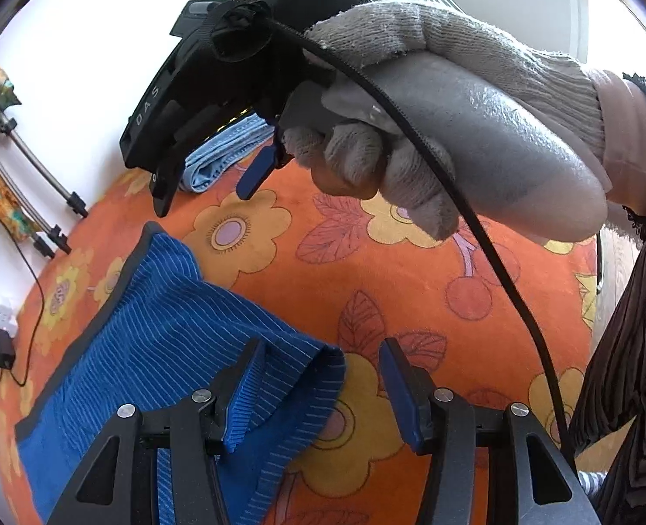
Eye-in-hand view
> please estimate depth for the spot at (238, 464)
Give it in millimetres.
98 millimetres
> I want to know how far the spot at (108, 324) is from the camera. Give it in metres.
0.164 metres
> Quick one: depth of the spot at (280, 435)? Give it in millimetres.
109 millimetres
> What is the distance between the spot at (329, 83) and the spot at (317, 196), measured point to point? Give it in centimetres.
12.4 centimetres
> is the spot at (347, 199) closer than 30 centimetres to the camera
yep
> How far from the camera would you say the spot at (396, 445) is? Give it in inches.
3.9 inches
